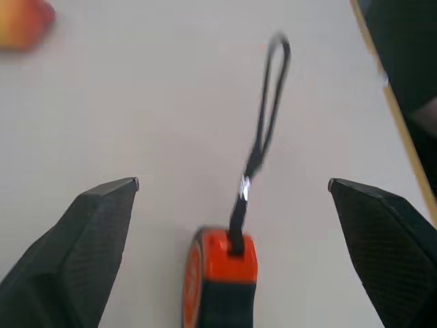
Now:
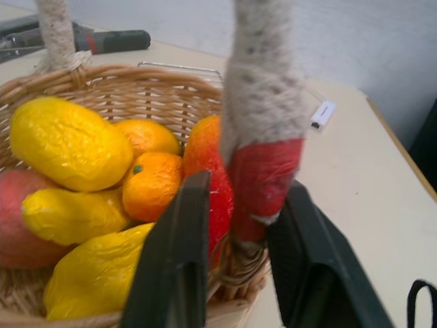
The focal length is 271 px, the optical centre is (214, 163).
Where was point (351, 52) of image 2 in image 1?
out of view
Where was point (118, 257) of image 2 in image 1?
out of view
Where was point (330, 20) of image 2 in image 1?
out of view
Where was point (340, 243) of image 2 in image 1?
on the gripper
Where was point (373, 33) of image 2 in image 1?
out of view
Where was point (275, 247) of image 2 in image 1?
on the gripper
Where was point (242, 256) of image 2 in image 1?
on the gripper
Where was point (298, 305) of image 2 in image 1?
on the gripper
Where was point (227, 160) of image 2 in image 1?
moved
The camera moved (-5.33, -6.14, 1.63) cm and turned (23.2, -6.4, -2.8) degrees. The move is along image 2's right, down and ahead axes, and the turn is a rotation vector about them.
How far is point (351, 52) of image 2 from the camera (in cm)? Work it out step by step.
Same point in image 1: out of view, so can't triangulate
Depth ≈ 59.7 cm
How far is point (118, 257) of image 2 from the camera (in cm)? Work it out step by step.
Same point in image 1: out of view, so can't triangulate
Depth ≈ 14.5 cm
